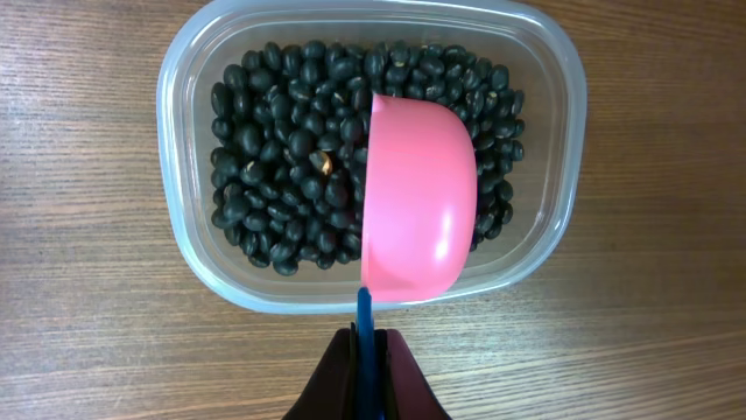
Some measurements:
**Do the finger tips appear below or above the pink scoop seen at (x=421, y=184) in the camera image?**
Below

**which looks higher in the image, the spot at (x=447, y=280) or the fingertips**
The spot at (x=447, y=280)

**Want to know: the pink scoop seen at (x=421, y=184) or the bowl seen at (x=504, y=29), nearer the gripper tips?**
The pink scoop

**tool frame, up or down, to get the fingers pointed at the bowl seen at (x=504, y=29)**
Up

